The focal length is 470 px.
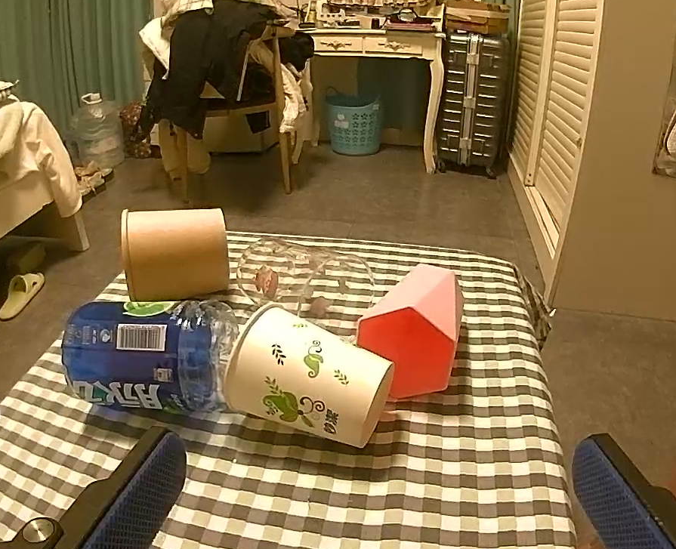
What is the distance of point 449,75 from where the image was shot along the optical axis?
6.623 feet

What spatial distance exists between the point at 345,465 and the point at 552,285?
3.739ft

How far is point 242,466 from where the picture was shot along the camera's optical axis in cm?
24.8

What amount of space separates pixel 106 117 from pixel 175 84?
123.0 centimetres

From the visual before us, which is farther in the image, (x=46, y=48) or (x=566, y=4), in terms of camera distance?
(x=46, y=48)

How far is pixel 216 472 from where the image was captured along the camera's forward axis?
0.797 ft

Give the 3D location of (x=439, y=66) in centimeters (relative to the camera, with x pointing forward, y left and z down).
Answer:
(197.8, -45.1, -97.1)

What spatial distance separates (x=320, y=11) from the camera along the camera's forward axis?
2.16 metres

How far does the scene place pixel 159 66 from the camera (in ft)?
5.19

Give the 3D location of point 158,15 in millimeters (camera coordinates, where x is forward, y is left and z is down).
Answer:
(2608, 1234, -1732)

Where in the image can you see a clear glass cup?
(307, 276)

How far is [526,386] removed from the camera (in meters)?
0.29

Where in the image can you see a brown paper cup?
[174, 253]

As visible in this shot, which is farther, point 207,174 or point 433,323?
point 207,174

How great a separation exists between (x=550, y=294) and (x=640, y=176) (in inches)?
16.95

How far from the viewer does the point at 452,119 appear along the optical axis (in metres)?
2.13

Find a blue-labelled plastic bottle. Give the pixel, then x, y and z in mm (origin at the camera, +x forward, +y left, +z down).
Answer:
[148, 355], at (252, 111, 45)

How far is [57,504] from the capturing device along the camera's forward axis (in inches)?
8.35

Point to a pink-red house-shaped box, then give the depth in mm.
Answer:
(420,332), 269 mm
